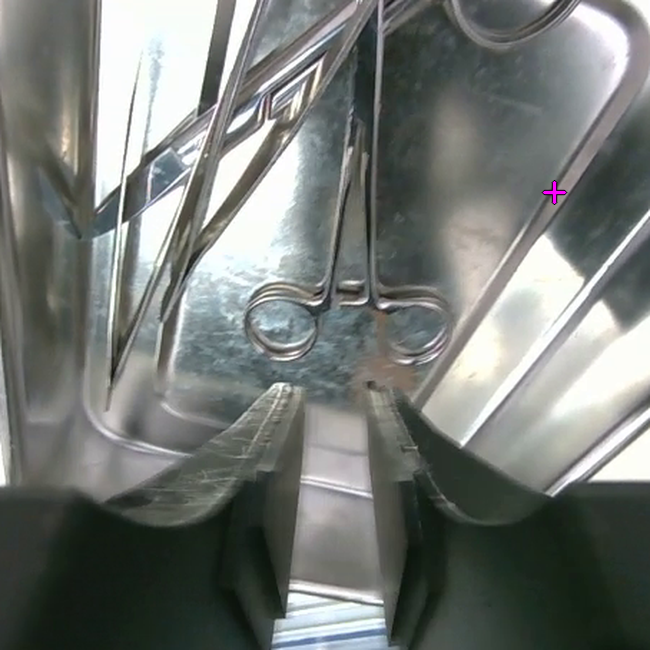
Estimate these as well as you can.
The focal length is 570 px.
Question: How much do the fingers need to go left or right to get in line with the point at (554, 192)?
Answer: 60 millimeters right

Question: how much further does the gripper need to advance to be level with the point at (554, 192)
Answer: 37 millimeters

